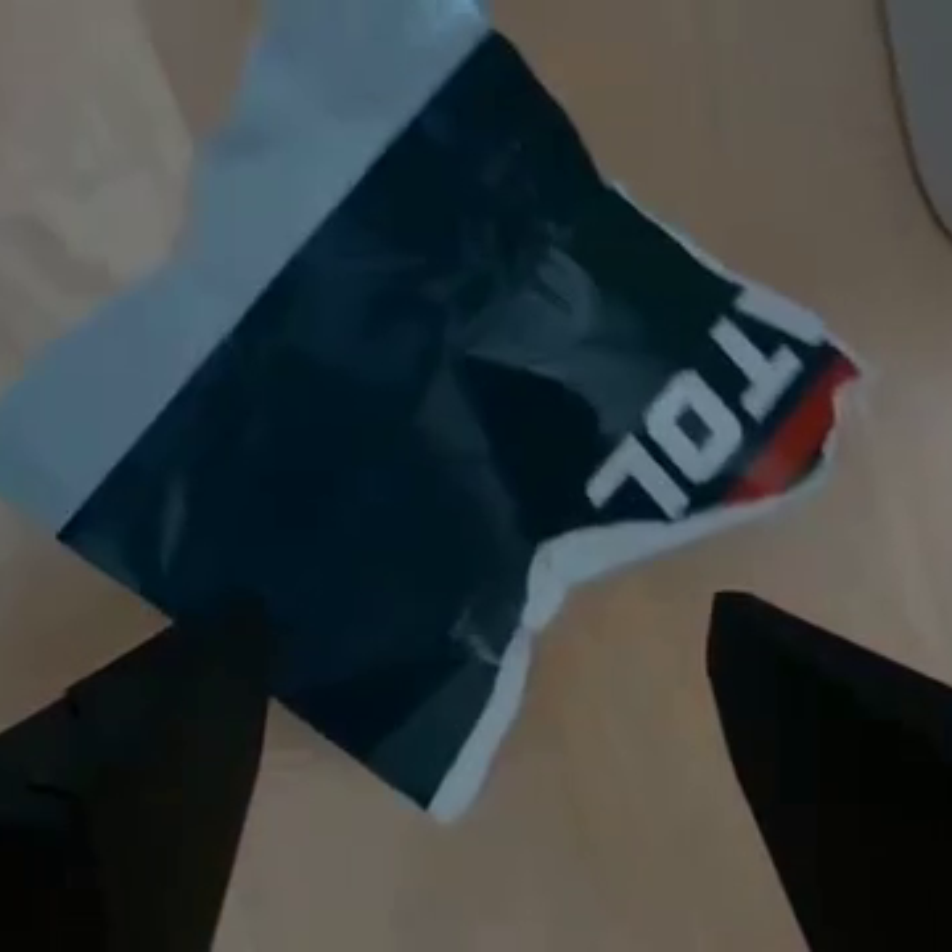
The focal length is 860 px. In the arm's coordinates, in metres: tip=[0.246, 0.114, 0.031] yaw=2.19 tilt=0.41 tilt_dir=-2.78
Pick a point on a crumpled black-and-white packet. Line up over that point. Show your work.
Crumpled black-and-white packet: pixel (421, 477)
Where the gripper would land: (440, 599)
Error right in the picture ~ -0.004 m
Error up in the picture ~ 0.021 m
Picture right, in the arm's axes = (cos(yaw), sin(yaw)) = (cos(2.19), sin(2.19)) = (-0.580, 0.814)
Picture up, in the arm's axes = (-sin(yaw), cos(yaw)) = (-0.814, -0.580)
Move = error right * picture right + error up * picture up = -0.004 * (-0.580, 0.814) + 0.021 * (-0.814, -0.580) = (-0.015, -0.015) m
Goal = tip + move = (0.246, 0.114) + (-0.015, -0.015) = (0.231, 0.099) m
Length of the move = sqrt((-0.015)**2 + (-0.015)**2) = 0.021 m
Lined up before moving (within 0.02 m)? 0.021 >= 0.02, so no
